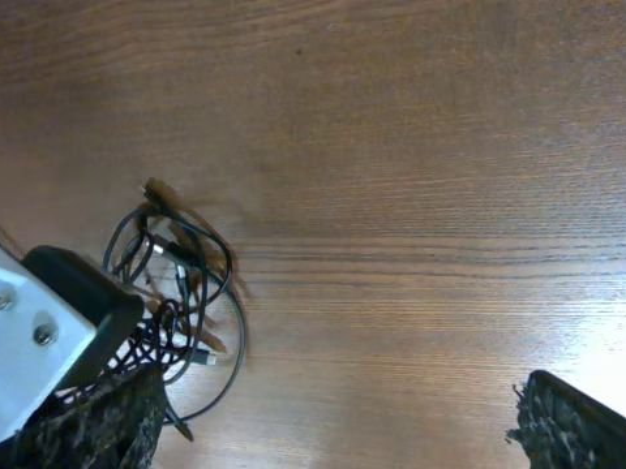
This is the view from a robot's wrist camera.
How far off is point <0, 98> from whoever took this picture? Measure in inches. 13.8 inches
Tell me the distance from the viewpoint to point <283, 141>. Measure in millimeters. 288 millimeters
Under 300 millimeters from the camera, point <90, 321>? Yes
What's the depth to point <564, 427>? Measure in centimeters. 7.3 centimeters
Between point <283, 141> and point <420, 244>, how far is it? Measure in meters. 0.115 meters
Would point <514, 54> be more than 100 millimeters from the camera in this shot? Yes
